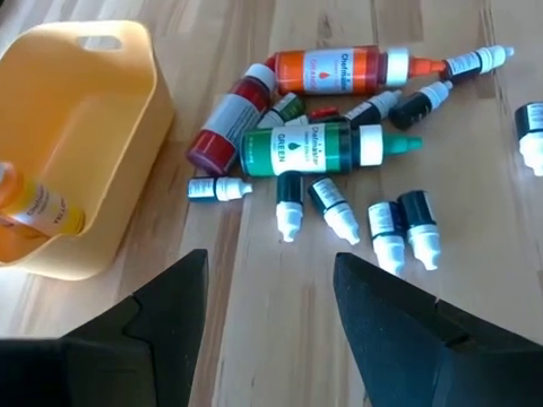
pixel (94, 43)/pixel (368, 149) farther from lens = pixel (94, 43)
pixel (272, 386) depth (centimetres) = 22.3
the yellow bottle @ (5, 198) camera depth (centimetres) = 23.1
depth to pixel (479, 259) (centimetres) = 23.6
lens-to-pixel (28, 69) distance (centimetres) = 31.1
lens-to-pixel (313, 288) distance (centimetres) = 24.5
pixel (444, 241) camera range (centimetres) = 24.4
